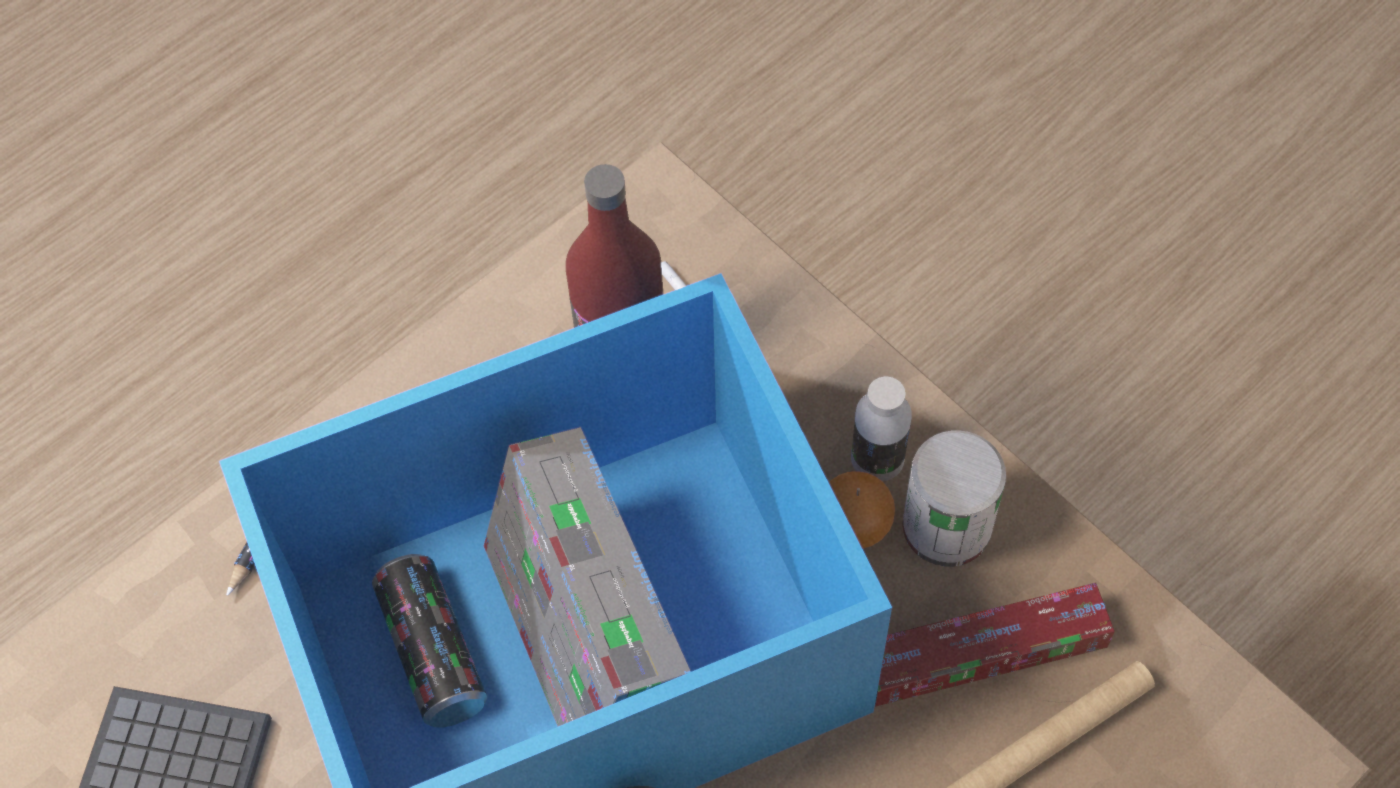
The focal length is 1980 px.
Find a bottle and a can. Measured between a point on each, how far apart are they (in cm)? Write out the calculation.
Bottle: pixel (881, 429), depth ≈ 159.7 cm
Can: pixel (429, 641), depth ≈ 155.3 cm
Gap in the image plane ≈ 39.5 cm
Depth gap = 159.7 - 155.3 = 4.4 cm
Straight-line distance = sqrt(gap in the image plane^2 + depth gap^2) = sqrt(39.5^2 + 4.4^2) = 39.7 cm
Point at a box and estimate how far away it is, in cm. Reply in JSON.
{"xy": [576, 580], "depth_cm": 145.4}
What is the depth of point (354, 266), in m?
2.885
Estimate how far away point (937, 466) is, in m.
1.557
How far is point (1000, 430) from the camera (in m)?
2.739
